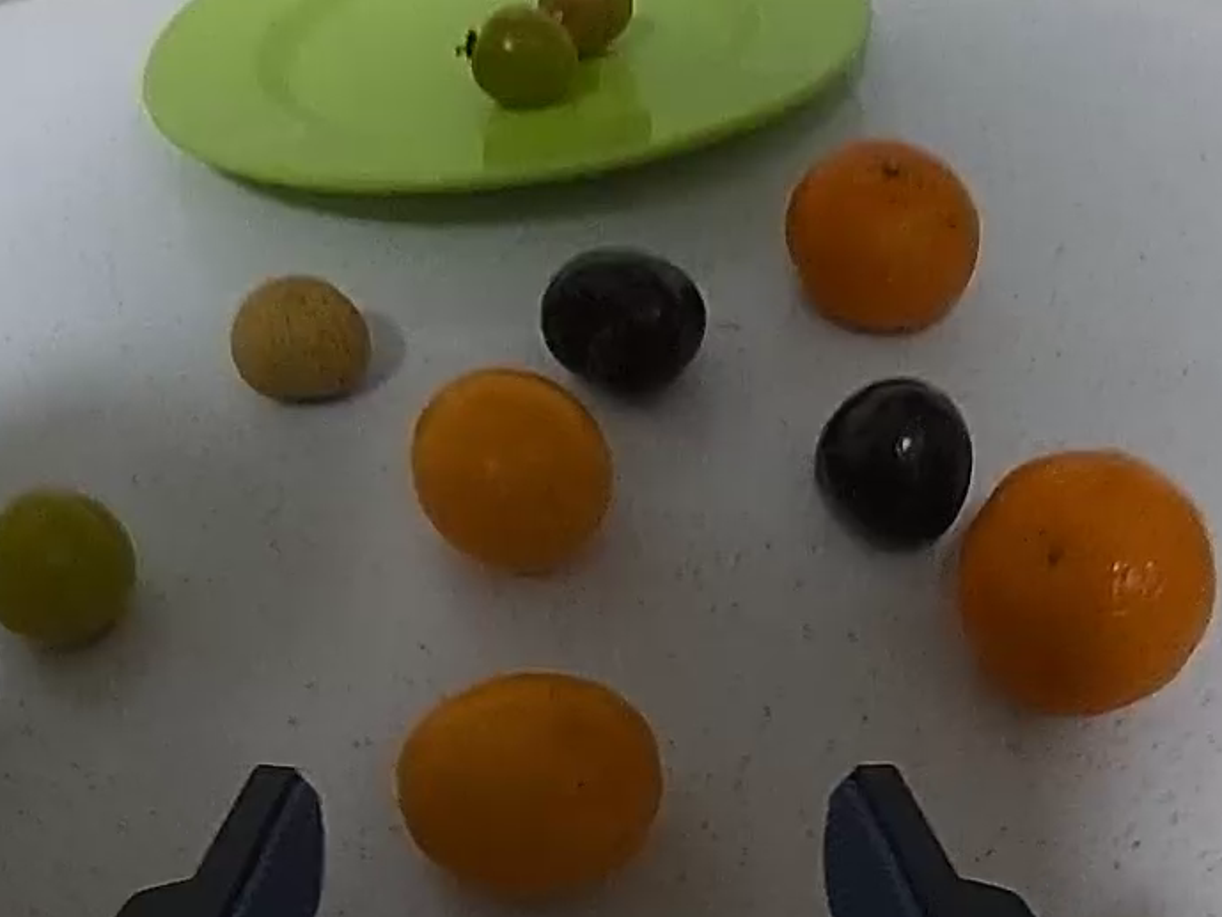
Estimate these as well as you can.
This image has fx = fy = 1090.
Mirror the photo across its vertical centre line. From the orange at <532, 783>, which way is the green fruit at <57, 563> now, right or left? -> right
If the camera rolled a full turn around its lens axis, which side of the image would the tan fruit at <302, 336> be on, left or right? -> left
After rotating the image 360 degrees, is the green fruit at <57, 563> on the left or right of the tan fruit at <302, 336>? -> left
